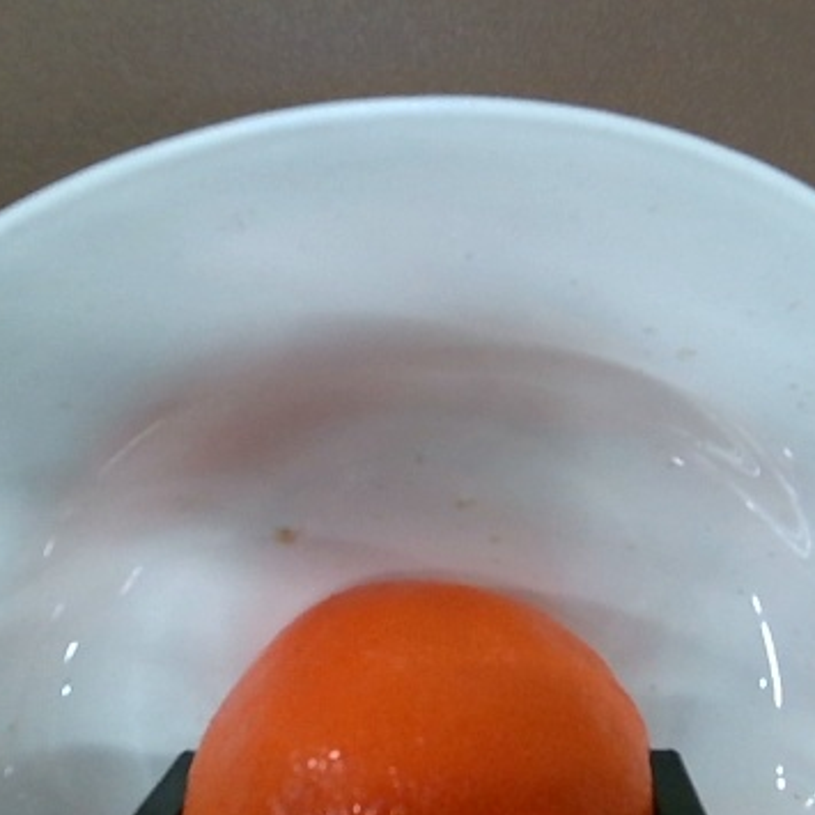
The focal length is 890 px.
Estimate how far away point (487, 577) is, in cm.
16.3
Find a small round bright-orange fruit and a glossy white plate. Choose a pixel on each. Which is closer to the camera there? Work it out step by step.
Small round bright-orange fruit: pixel (423, 795), depth ~ 11.4 cm
Glossy white plate: pixel (503, 299), depth ~ 13.5 cm
Compare the depths: 11.4 < 13.5
Answer: small round bright-orange fruit
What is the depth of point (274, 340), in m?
0.135
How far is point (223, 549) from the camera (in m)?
0.151
